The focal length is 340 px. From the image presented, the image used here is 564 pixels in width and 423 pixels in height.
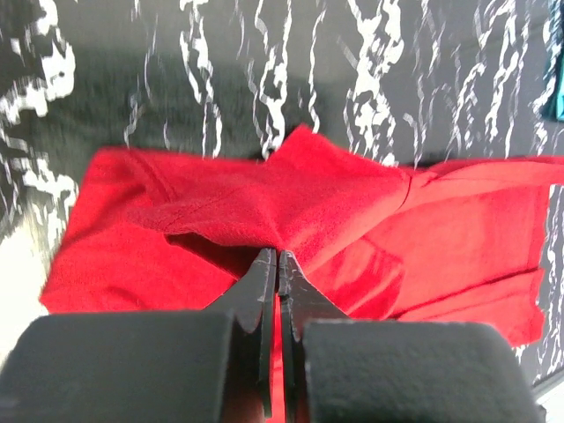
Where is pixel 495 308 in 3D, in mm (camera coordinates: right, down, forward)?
(307, 136, 492)

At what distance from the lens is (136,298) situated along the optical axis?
0.791 ft

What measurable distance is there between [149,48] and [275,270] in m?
0.190

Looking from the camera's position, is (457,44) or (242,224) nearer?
(242,224)

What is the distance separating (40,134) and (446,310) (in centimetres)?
45.2

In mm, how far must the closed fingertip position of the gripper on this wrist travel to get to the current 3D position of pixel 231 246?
27

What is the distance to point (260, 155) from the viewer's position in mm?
279

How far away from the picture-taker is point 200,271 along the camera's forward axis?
25.3cm

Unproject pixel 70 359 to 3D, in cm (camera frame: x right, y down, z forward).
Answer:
(-2.0, 1.4, 3.2)

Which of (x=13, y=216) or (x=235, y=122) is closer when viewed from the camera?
(x=13, y=216)

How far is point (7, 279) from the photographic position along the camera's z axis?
20.6 cm

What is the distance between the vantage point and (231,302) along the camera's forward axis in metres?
0.088

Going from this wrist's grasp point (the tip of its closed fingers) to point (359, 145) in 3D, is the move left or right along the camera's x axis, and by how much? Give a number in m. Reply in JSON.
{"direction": "right", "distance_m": 0.074}

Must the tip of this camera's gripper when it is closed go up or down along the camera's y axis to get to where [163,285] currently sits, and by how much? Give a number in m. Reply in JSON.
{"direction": "down", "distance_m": 0.032}

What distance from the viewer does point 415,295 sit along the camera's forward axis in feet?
1.306

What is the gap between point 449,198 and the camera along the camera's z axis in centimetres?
40.5

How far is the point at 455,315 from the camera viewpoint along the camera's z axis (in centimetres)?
44.3

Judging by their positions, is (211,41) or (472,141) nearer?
(211,41)

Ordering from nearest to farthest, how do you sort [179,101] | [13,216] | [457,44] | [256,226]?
1. [256,226]
2. [13,216]
3. [179,101]
4. [457,44]

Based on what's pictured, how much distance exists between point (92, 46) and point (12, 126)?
68mm

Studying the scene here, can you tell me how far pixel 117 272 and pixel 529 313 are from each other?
592 mm

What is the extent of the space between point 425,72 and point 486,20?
0.416 ft

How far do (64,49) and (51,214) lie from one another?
0.100 meters

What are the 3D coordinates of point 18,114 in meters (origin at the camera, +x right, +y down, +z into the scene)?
(-0.154, -0.059, 0.198)

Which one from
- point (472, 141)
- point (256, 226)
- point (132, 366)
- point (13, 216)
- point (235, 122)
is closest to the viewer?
point (132, 366)

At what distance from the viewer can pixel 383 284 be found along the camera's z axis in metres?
0.358

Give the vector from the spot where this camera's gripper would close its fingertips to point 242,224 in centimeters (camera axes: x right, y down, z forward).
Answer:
(-1.7, -1.5, 1.4)
